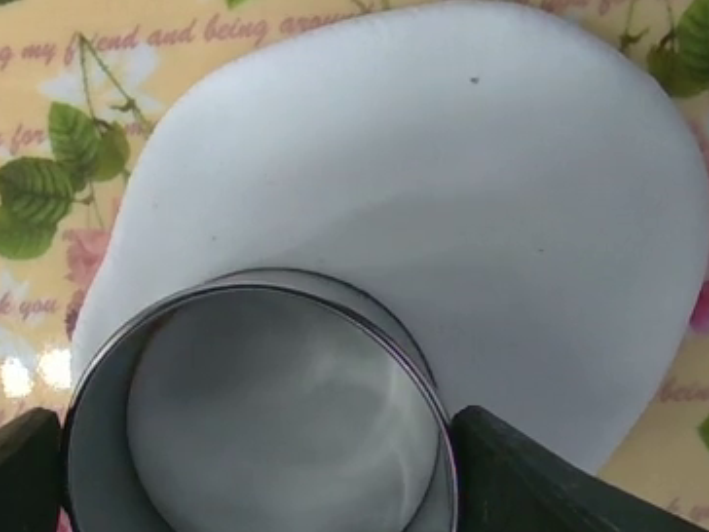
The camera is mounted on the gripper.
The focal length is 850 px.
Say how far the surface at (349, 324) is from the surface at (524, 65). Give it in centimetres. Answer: about 5.4cm
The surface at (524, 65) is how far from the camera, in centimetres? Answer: about 15.2cm
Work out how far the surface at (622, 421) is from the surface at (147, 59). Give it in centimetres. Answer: about 11.4cm
